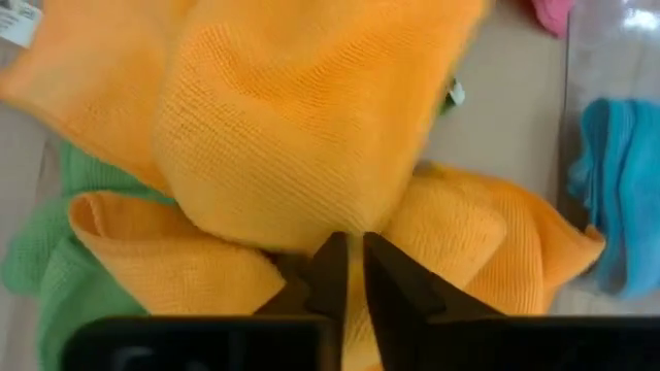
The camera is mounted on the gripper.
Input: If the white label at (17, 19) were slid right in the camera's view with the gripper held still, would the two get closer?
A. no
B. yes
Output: B
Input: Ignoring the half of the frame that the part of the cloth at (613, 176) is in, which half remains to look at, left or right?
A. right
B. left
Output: B
